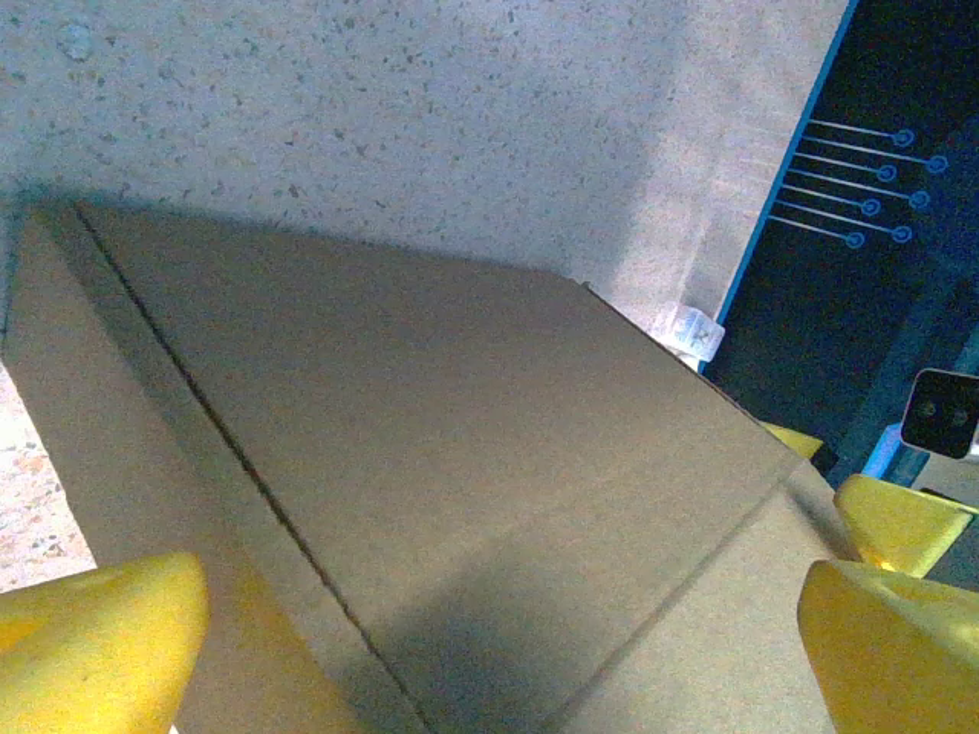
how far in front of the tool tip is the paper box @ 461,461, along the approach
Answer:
roughly 2.0 inches
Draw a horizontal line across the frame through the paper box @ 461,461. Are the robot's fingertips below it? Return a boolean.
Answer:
true
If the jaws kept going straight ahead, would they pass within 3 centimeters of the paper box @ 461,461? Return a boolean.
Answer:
true
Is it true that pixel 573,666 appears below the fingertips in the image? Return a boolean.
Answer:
true
